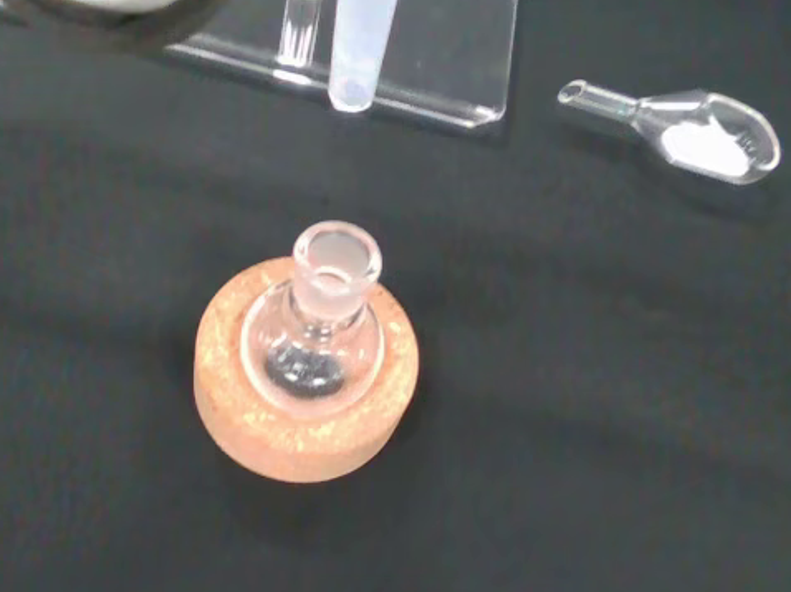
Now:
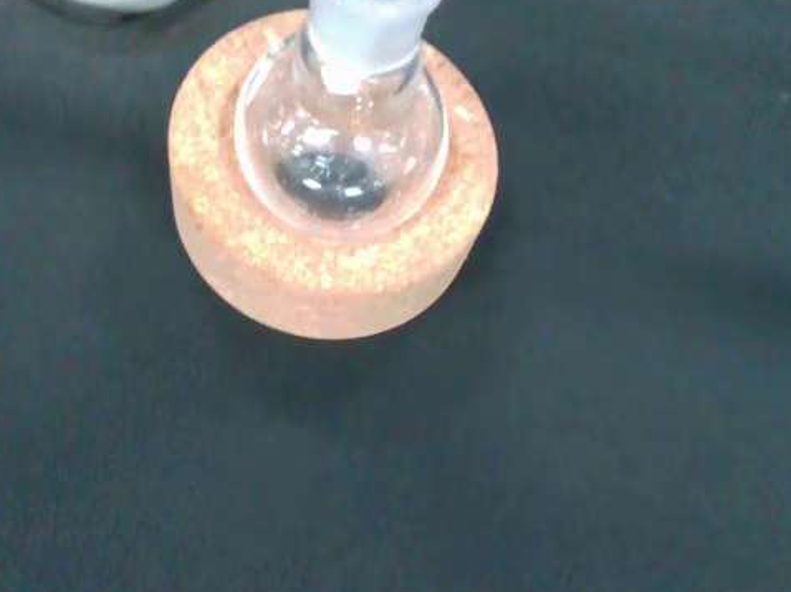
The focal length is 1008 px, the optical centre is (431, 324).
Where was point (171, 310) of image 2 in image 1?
[191, 463]
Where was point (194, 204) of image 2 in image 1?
[212, 394]
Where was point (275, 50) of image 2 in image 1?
[269, 291]
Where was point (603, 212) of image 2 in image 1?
[496, 388]
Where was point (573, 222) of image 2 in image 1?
[475, 395]
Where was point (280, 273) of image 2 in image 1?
[269, 440]
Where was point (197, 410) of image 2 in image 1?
[209, 534]
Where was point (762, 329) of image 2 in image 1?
[608, 472]
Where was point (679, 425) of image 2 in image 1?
[547, 542]
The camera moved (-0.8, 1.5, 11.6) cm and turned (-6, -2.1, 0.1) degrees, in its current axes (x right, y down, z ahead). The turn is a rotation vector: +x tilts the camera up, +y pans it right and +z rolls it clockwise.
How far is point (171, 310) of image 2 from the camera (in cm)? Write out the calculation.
In image 1: (191, 463)
Lens distortion: small
With the camera's turn undone = (191, 463) rotated by (6, 2.1, -0.1) degrees = (232, 356)
Parallax in x = 232 - 171 = 61 px
Pixels from centre = 232 - 431 = -199 px
Depth = (focal length · move right - pixels from centre · move ahead) / parallax = (1008 · (-0.8) - (-199) · 11.6) / 61 = (-806.4 - (-2308.4)) / 61 = 1502 / 61 = 24.6 cm
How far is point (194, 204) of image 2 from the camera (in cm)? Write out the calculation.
In image 1: (212, 394)
Lens distortion: small
With the camera's turn undone = (212, 394) rotated by (6, 2.1, -0.1) degrees = (251, 289)
Parallax in y = 289 - 204 = 85 px
Pixels from centre = 289 - 324 = -35 px
Depth = (focal length · move down - pixels from centre · move ahead) / parallax = (1008 · 1.5 - (-35) · 11.6) / 85 = (1512 - (-406)) / 85 = 1918 / 85 = 22.6 cm
